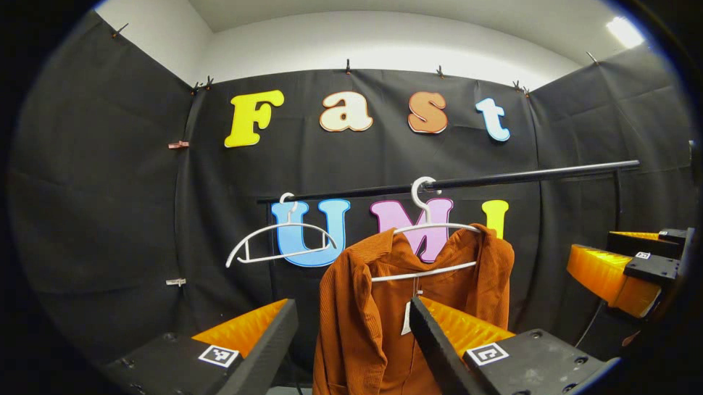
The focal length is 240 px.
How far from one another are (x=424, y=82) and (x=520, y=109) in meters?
0.594

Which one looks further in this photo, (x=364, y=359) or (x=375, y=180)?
(x=375, y=180)

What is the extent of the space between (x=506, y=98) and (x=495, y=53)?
55.0 cm

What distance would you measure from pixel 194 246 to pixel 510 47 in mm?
2512

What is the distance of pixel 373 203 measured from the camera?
3.039 feet

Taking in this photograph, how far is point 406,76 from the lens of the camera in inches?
40.19

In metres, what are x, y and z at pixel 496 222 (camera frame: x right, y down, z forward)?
(0.669, 0.136, 0.914)

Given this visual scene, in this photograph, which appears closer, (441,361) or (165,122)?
(441,361)

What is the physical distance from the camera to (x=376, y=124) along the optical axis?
3.223ft

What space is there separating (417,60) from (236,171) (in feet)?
3.996

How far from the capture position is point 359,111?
99.1cm

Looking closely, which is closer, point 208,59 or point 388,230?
point 388,230

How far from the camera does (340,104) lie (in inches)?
39.20

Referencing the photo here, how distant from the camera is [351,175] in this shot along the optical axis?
961 mm

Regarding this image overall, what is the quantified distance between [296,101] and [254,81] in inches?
12.18

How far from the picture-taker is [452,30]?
3.759 ft

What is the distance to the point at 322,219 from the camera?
0.927 metres

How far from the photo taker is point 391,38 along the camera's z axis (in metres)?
1.153

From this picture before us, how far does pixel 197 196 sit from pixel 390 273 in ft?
3.142

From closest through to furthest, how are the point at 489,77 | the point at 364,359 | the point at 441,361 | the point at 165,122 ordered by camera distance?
the point at 441,361 < the point at 364,359 < the point at 165,122 < the point at 489,77

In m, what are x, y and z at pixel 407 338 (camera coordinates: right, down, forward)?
(0.119, 0.343, 0.401)

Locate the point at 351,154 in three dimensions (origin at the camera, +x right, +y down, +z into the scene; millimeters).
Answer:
(1, -206, 969)

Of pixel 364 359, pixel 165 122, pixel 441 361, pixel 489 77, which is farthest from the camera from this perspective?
pixel 489 77
